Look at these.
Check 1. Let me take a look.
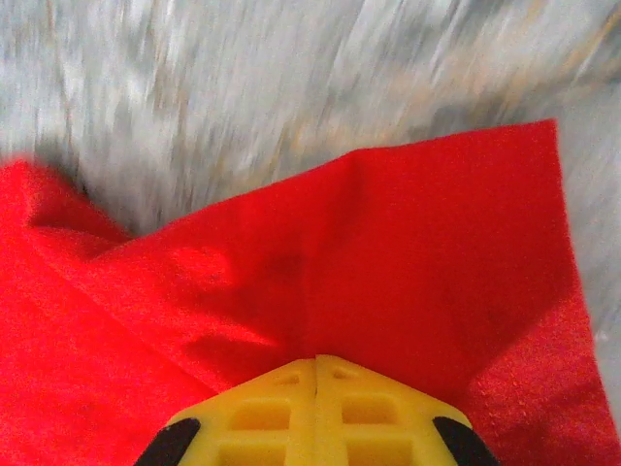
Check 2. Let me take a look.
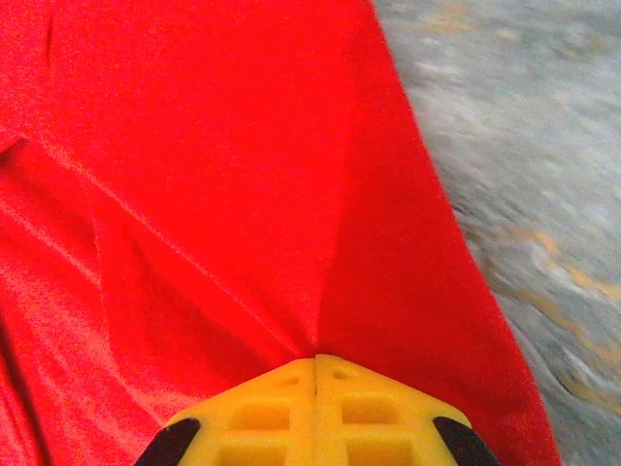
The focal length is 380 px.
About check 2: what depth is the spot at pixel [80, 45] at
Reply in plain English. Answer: It's about 10.8 centimeters away.
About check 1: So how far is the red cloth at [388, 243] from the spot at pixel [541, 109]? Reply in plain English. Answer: Looks like 3.8 centimeters.
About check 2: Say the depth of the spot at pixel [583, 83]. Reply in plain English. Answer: Close to 7.0 centimeters.
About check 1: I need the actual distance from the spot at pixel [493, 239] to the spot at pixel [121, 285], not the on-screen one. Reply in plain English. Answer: Roughly 8.9 centimeters.
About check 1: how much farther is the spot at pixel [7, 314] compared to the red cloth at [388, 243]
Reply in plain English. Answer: The gap is 4.1 centimeters.
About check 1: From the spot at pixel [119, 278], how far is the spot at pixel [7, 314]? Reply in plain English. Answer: That's roughly 5.8 centimeters.
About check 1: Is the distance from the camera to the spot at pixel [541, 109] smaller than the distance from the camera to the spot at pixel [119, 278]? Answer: yes
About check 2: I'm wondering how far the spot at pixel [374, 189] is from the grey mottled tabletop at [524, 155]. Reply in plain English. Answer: roughly 3.1 centimeters
